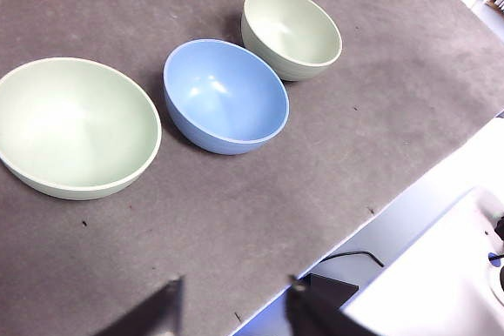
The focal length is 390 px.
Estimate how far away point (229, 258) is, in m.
0.381
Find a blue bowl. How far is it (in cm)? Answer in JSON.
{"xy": [227, 102], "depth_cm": 46.9}
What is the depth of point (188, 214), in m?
0.389
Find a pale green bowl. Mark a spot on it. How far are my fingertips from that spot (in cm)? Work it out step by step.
Where the fingertips would meet: pixel (238, 304), depth ≈ 12.3 cm
Pale green bowl: pixel (70, 125), depth ≈ 37.9 cm
Forward = object depth - fingertip depth = 37.9 - 12.3 = 25.6 cm
Right of the fingertips ≈ -15.7 cm
Down from the fingertips ≈ -10.9 cm
Distance = √(forward² + right² + down²) = √(25.6² + (-15.7)² + (-10.9)²) = 31.9 cm
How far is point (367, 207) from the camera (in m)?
0.476
